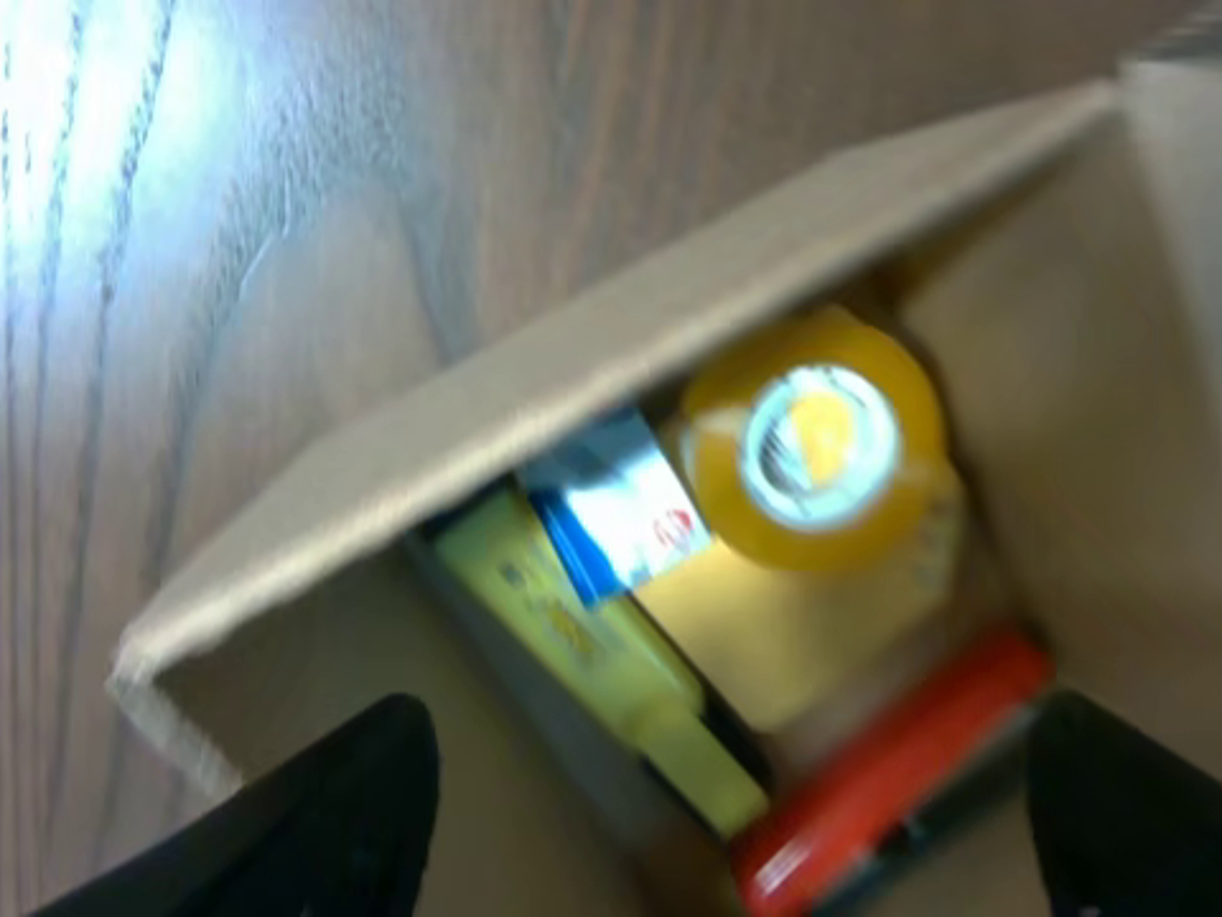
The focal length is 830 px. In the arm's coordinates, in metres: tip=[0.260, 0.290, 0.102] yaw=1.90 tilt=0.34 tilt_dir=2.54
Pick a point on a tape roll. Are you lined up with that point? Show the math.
Tape roll: at (818, 472)
Where the gripper would land: (615, 531)
Offset right in the image: about 0.045 m
Offset up in the image: about 0.010 m
Image right, in the arm's axes = (cos(yaw), sin(yaw)) = (cos(1.90), sin(1.90)) = (-0.323, 0.946)
Image up, in the arm's axes = (-sin(yaw), cos(yaw)) = (-0.946, -0.323)
Move = offset right * image right + offset up * image up = 0.045 * (-0.323, 0.946) + 0.010 * (-0.946, -0.323) = (-0.024, 0.039) m
New position = tip + move = (0.260, 0.290) + (-0.024, 0.039) = (0.236, 0.329) m
Length of the move = sqrt((-0.024)^2 + 0.039^2) = 0.046 m
Lined up (within 0.02 m)? 0.046 >= 0.02, so no
